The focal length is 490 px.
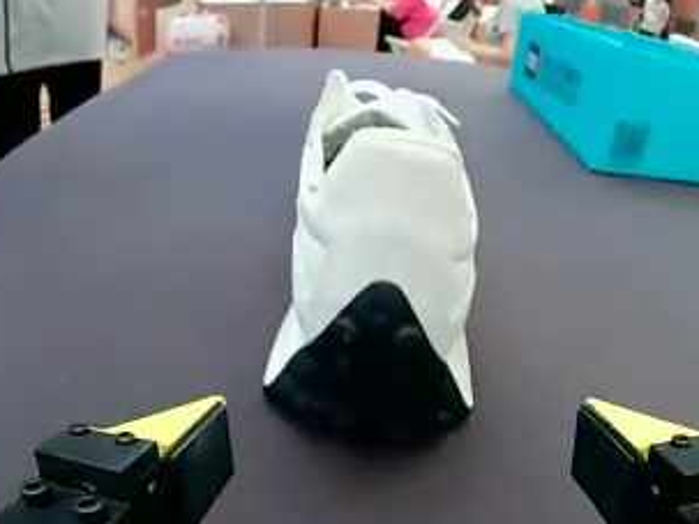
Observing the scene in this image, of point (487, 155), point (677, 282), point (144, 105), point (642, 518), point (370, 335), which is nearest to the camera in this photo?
point (642, 518)

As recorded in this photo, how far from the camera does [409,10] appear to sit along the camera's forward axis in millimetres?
2963

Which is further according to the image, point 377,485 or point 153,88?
point 153,88

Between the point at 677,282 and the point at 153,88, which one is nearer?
the point at 677,282

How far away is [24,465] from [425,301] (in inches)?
7.28

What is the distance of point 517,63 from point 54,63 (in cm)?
99.2

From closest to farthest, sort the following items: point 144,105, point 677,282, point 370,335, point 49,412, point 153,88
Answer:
point 370,335 < point 49,412 < point 677,282 < point 144,105 < point 153,88

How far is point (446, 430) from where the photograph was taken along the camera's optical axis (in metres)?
0.20

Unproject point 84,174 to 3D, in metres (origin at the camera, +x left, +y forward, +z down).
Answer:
(0.250, 0.401, -0.077)

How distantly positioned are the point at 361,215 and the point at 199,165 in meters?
0.31

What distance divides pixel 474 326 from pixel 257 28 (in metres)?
2.54

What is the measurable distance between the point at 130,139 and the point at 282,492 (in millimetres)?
428

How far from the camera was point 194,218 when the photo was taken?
1.125ft

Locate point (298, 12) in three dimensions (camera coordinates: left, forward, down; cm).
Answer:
(33.7, 263.9, -148.1)

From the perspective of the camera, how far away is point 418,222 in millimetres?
153

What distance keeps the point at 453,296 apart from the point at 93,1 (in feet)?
3.86

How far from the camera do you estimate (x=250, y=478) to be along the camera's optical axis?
17.6 centimetres

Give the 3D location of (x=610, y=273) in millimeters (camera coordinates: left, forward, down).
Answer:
(-181, 305, 10)

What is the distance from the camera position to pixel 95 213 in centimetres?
34.2

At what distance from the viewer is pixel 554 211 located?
378 mm

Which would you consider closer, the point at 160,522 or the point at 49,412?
the point at 160,522

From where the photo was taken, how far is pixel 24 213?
1.105ft

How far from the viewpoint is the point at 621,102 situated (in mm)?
414
